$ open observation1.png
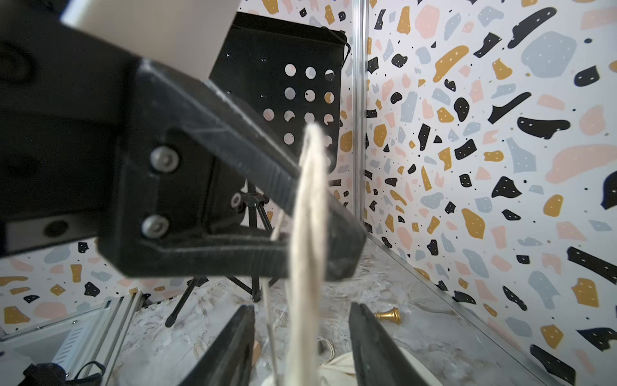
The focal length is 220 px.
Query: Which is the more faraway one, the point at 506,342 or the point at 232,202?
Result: point at 506,342
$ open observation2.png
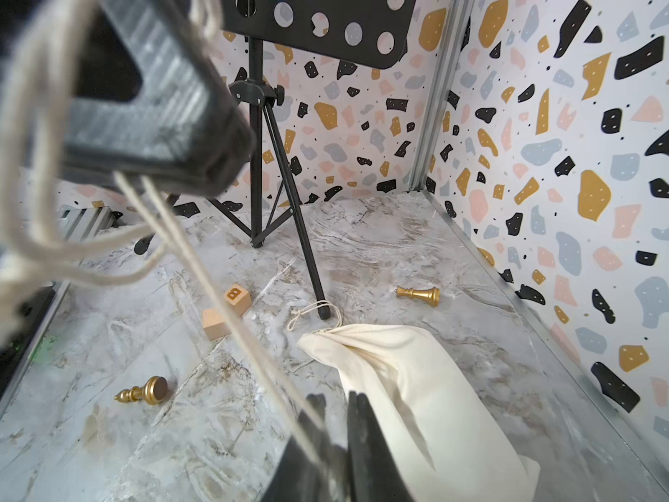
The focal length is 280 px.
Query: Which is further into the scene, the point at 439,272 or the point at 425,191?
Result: point at 425,191
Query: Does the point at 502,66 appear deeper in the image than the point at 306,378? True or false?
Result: True.
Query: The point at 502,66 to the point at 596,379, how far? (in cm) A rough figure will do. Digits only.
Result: 47
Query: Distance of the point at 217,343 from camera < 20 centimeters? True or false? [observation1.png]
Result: True.
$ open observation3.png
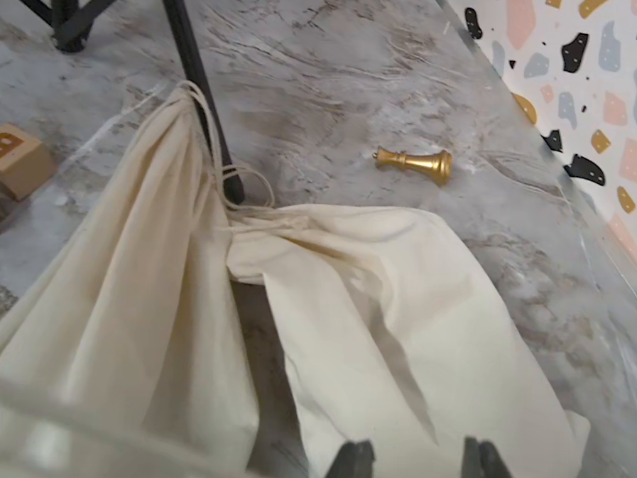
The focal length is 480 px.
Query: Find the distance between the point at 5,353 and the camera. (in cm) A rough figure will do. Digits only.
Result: 20
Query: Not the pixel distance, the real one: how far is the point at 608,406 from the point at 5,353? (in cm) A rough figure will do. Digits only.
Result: 36
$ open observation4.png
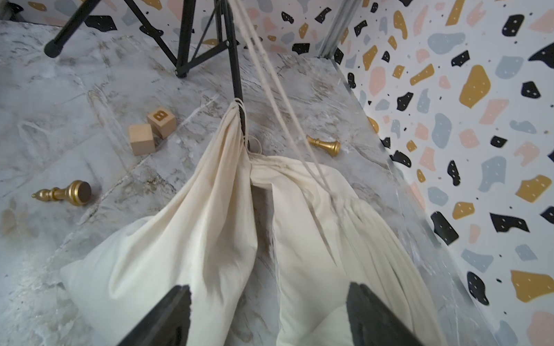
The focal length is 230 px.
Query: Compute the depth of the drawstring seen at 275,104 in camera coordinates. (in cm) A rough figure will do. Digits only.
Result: 48
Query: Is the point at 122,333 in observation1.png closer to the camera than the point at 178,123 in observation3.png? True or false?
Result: False.
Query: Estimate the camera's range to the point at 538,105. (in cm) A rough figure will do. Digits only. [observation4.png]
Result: 33
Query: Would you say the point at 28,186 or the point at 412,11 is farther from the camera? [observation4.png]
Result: point at 412,11
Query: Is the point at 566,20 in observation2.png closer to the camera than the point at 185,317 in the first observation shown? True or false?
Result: True.
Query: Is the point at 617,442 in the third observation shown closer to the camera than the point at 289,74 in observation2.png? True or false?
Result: True.
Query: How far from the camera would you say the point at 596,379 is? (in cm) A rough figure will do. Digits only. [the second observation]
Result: 39
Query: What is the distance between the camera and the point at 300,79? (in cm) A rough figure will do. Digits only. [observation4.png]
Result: 56
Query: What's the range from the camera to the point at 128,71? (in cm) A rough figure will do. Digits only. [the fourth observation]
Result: 41
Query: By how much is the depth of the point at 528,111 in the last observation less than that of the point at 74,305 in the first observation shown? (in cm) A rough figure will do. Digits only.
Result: 22
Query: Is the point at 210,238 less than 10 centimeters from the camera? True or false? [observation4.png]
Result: False.
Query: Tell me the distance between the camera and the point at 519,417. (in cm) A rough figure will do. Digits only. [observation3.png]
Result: 24
